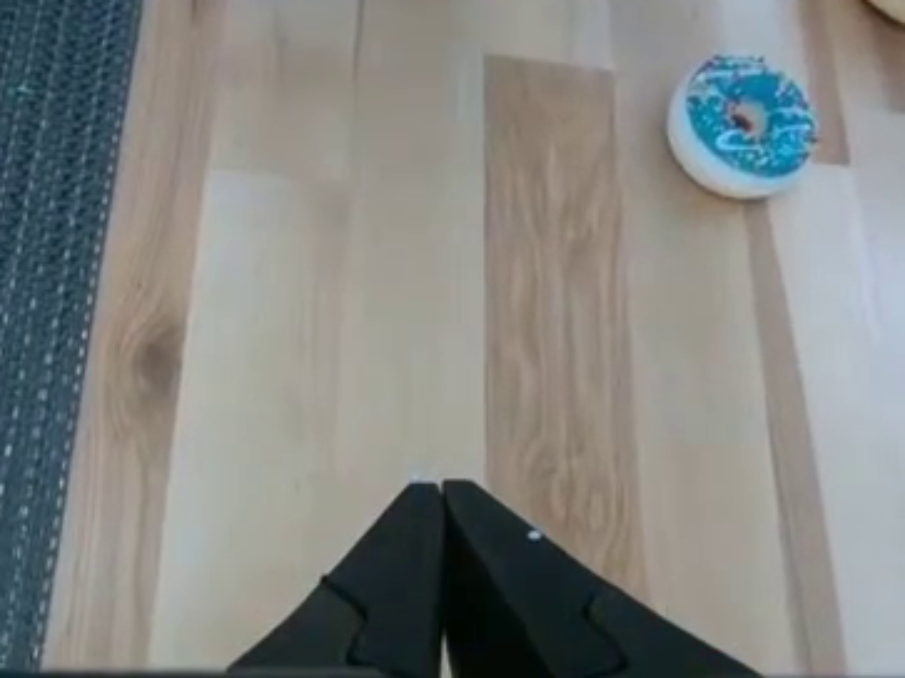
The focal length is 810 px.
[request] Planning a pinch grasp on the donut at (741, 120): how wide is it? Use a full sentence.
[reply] The donut at (741, 120) is roughly 1.8 inches across.
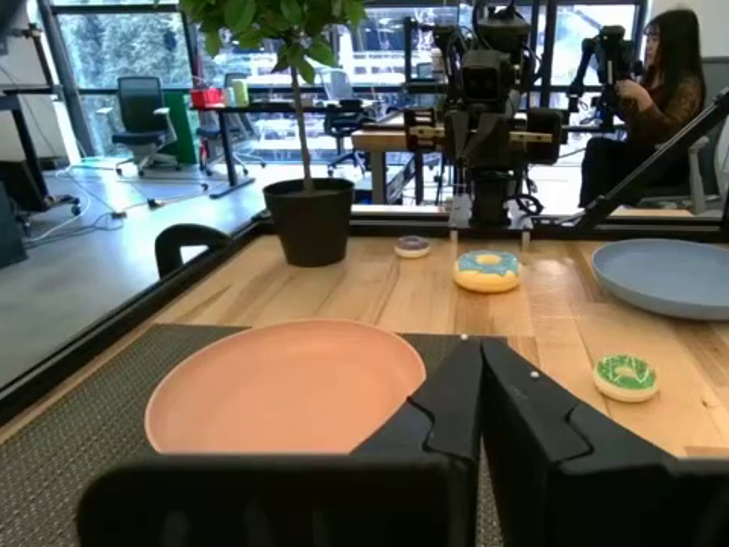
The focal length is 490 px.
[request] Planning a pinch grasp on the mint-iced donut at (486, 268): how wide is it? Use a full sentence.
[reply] The mint-iced donut at (486, 268) is roughly 2.9 inches across.
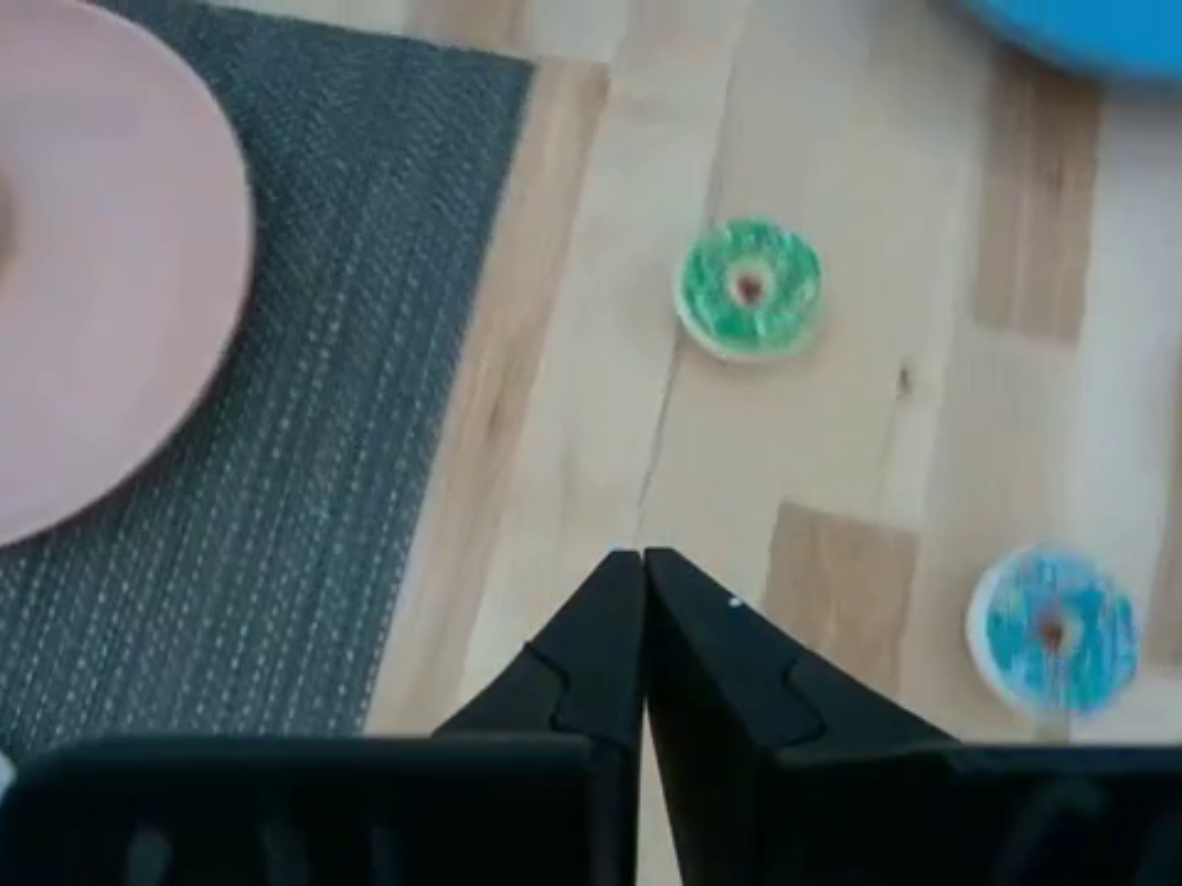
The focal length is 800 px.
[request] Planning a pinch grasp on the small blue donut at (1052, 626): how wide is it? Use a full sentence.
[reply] The small blue donut at (1052, 626) is roughly 1.8 inches across.
